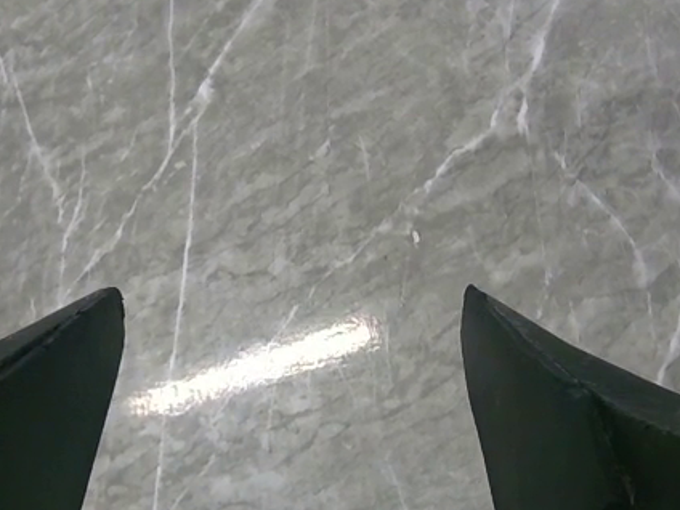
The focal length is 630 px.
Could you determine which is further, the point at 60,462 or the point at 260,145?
the point at 260,145

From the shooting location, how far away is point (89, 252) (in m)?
0.447

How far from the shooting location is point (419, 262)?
1.212ft

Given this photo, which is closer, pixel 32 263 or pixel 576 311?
pixel 576 311

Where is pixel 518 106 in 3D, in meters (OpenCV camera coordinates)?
(0.103, -0.086, 0.365)

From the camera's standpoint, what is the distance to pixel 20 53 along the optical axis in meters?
0.503

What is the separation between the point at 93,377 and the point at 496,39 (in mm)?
326

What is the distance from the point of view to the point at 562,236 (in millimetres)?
346

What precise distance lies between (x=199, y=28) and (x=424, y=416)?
309 millimetres

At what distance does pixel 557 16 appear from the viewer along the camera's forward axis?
14.40 inches

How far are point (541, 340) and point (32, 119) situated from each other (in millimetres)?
484

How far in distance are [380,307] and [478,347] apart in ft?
0.788

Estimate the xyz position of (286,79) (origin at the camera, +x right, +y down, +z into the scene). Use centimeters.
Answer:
(-3.6, -11.8, 41.7)

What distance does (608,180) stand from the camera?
343 mm

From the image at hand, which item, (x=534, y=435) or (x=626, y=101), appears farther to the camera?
(x=626, y=101)

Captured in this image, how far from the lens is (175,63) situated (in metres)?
0.449

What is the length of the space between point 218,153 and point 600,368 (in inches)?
14.15

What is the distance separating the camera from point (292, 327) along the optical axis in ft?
1.272

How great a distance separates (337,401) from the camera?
14.65 inches

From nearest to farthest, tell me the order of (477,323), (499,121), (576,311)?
1. (477,323)
2. (576,311)
3. (499,121)

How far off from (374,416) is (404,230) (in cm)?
10.9

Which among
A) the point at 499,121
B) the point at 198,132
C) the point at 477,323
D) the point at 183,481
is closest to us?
the point at 477,323

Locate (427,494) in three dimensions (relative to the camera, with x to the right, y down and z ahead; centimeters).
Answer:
(4.7, 13.0, 34.8)
